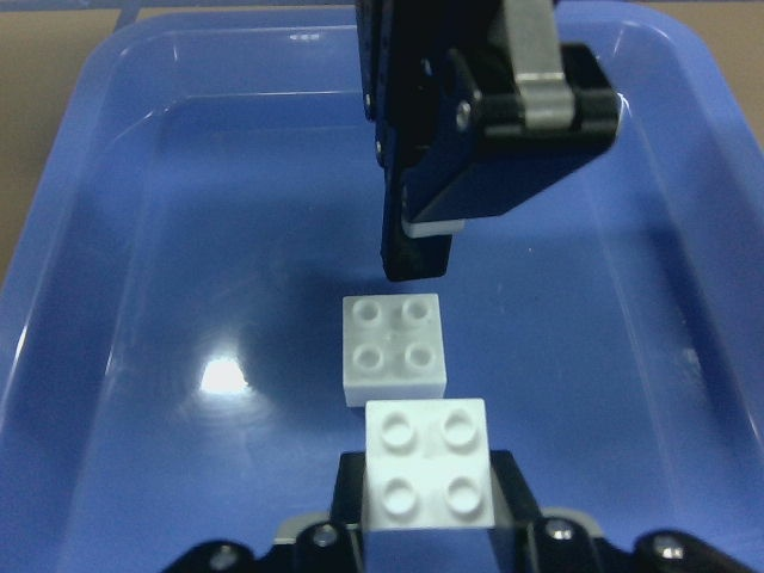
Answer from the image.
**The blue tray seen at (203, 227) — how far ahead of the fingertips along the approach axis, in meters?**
~0.07 m.

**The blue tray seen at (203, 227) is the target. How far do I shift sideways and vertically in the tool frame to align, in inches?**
3 in left / 3 in up.

